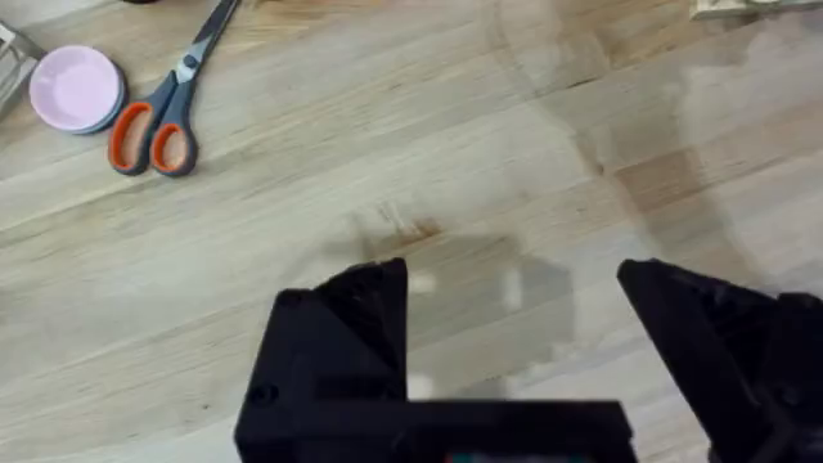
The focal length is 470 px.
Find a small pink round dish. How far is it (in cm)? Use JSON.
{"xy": [75, 88], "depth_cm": 43.4}
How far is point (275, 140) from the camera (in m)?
0.440
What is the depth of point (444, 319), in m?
0.425
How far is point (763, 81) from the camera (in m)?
0.448
